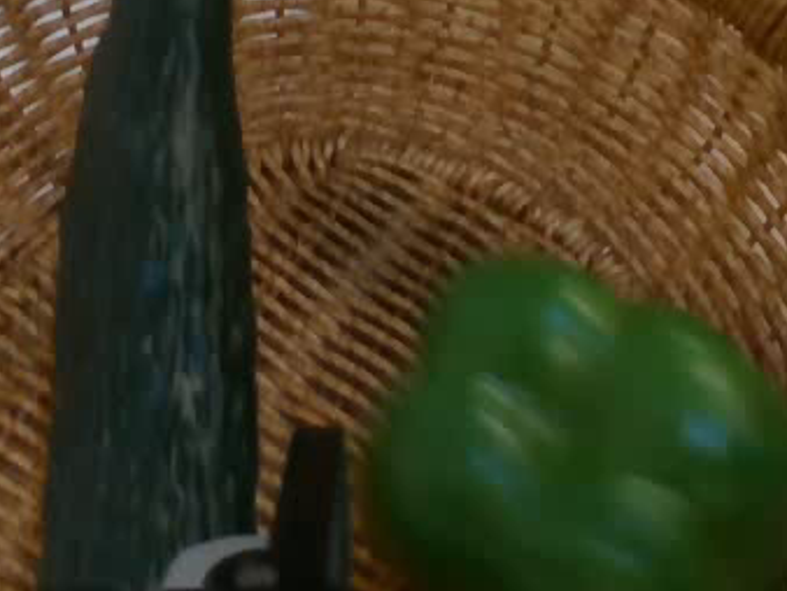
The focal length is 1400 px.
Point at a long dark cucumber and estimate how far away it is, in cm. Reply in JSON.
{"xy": [152, 294], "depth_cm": 23.5}
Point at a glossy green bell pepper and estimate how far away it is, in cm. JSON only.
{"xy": [604, 468], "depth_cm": 23.0}
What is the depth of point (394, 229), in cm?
32.9
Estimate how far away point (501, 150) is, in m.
0.334
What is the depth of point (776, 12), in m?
0.282
